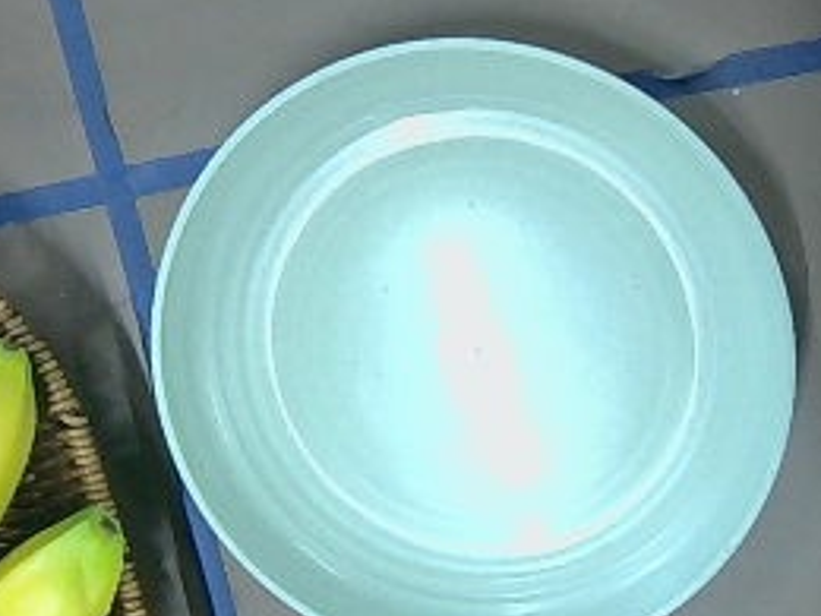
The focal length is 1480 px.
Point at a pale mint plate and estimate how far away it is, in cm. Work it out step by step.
Pixel: (472, 320)
Edges: (153, 353), (794, 353)
Span in pixels = 794 - 153 = 641 px
Physical span ≈ 19.6 cm
Depth = focal length · physical span / span in pixels = 1480 · 19.6 / 641 = 45.3 cm
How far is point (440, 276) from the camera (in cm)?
45.7
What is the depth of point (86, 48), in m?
0.46
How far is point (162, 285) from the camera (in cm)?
44.9
